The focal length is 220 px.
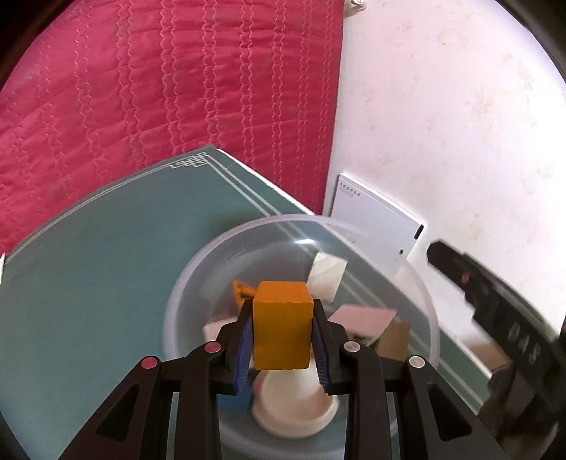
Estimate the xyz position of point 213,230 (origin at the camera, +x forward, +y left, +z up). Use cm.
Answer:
(26.1, 8.9, 2.3)

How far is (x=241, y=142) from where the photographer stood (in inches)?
21.53

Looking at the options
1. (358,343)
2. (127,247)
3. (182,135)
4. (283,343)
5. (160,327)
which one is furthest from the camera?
(182,135)

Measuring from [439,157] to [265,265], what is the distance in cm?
63.3

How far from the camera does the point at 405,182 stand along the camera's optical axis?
2.092ft

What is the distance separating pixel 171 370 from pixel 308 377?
96mm

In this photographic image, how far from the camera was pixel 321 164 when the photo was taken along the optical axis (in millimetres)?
818

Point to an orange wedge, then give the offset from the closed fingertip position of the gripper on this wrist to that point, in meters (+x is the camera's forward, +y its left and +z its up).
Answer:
(242, 291), offset (0.037, 0.033, 0.001)

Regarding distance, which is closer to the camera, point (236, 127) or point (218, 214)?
point (218, 214)

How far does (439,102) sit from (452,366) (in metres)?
0.659

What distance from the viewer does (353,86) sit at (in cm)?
59.2

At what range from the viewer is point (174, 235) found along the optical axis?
0.251 meters

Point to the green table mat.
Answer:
(88, 301)

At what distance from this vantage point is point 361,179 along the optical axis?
79.3 centimetres

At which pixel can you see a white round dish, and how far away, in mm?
[294,407], 113 mm

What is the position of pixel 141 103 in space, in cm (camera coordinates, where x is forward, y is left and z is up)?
(31.9, 31.3, 31.7)

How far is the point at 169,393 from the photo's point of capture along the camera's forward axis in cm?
6.1

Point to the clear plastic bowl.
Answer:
[421, 293]

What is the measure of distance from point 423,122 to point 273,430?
760mm

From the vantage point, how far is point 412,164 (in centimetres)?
58.6
